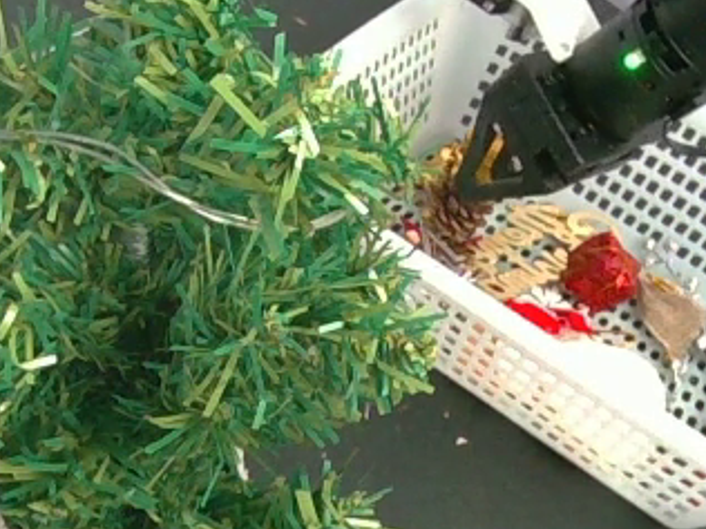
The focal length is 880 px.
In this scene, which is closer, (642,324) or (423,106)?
(642,324)

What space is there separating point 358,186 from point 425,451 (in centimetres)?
28.4

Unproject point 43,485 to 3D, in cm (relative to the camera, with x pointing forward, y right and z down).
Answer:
(20.7, -7.5, 5.3)

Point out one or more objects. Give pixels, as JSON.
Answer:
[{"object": "thin pale wire", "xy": [132, 164]}]

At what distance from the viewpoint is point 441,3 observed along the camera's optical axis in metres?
0.597

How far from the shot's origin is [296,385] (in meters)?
0.218

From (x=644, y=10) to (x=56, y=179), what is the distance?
31.8 cm

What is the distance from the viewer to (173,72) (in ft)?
0.631

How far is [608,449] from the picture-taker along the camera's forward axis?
1.491ft

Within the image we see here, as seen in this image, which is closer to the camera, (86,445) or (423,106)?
(86,445)

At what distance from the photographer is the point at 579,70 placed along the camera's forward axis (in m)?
0.450

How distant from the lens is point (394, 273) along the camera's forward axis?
0.236 meters

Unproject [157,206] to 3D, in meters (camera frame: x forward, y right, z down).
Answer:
(0.211, -0.047, -0.014)

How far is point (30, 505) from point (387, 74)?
16.56 inches

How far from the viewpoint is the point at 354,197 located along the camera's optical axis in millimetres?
219

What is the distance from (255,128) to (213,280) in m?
0.038

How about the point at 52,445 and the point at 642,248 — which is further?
the point at 642,248

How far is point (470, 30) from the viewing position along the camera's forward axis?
61.5 cm
